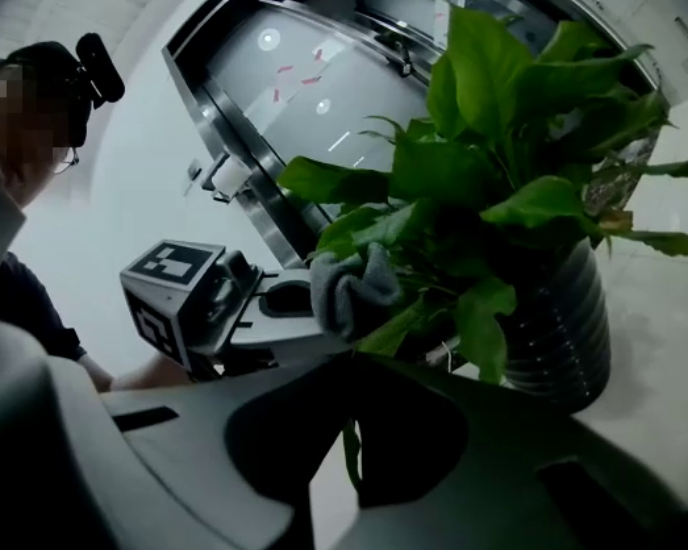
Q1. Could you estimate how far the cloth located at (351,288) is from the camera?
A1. 4in

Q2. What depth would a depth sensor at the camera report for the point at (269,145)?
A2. 33in

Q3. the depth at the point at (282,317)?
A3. 5in

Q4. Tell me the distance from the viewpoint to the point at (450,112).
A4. 6in

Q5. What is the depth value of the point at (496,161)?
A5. 7in

